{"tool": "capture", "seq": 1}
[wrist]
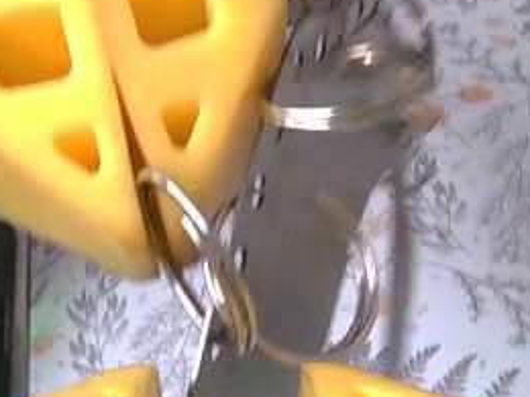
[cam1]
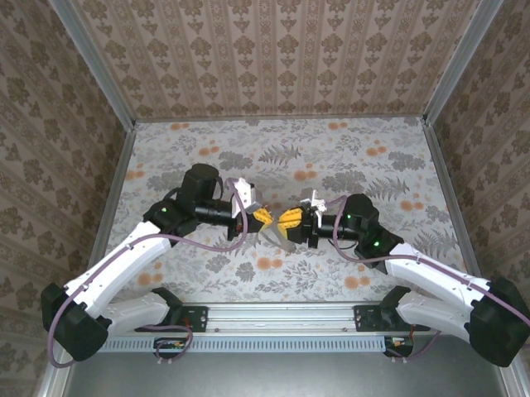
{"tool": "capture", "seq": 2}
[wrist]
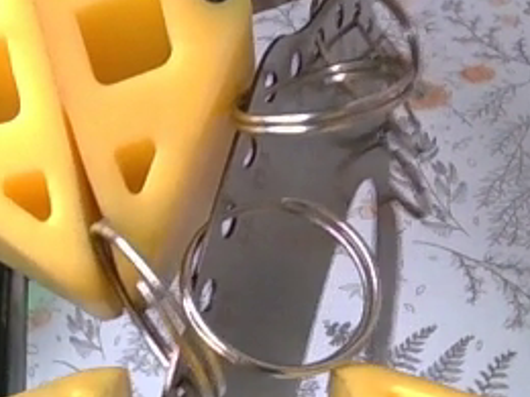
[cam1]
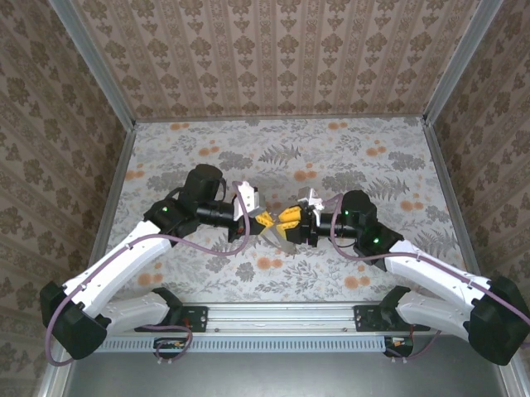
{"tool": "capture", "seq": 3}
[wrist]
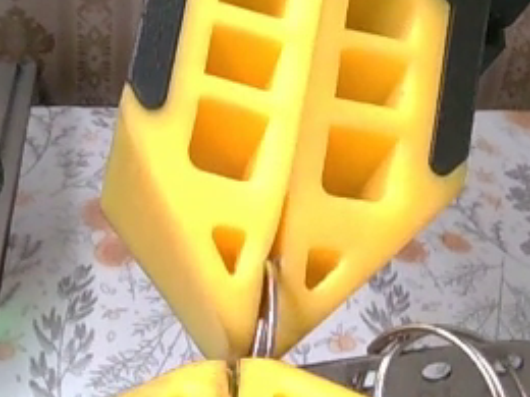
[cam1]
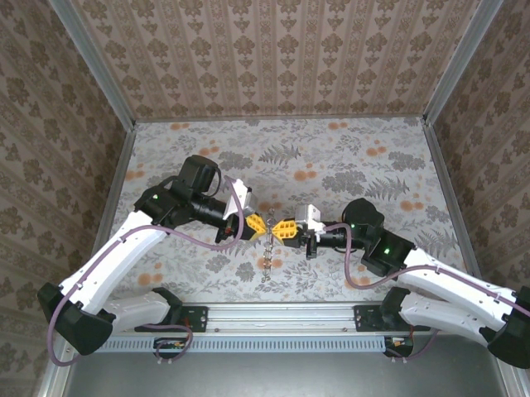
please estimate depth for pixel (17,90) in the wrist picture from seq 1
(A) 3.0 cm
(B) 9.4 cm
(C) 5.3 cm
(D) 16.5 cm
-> (B)
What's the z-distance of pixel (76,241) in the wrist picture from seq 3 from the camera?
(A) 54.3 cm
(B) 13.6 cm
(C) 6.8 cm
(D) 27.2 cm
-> (A)
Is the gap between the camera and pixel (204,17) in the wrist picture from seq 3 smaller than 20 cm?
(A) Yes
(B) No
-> (A)
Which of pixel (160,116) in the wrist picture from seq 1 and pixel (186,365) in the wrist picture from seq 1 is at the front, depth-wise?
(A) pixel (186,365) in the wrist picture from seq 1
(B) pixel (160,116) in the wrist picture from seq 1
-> (B)
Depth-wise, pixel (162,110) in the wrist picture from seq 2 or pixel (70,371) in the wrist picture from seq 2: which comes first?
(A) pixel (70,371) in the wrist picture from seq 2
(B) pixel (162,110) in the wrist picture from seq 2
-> (B)
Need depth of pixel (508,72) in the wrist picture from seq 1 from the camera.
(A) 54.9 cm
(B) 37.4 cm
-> (A)
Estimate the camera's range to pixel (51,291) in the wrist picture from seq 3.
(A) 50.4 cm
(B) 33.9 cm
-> (A)
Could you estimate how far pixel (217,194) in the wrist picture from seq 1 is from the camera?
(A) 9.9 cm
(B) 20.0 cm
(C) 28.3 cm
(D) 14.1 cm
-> (A)
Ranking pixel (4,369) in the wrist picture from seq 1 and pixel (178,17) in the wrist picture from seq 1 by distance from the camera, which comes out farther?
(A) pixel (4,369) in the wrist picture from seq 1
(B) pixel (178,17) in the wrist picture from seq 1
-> (A)
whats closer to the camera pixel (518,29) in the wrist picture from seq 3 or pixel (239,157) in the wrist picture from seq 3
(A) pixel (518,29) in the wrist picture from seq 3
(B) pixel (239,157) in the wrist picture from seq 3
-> (B)
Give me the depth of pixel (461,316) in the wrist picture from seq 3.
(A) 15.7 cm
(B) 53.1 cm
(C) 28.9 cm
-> (B)
